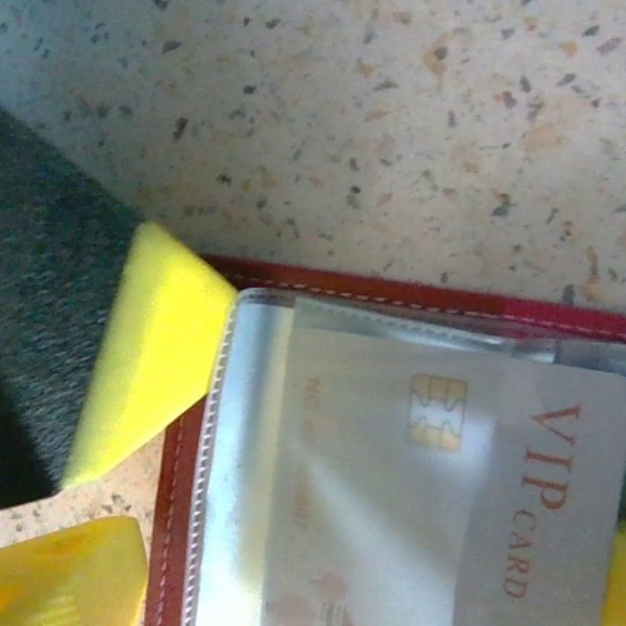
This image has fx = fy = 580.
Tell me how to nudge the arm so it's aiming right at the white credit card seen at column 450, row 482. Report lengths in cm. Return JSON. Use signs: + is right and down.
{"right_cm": 1.4, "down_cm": -1.3}
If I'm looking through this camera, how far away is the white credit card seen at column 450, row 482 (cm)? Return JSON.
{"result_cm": 8.8}
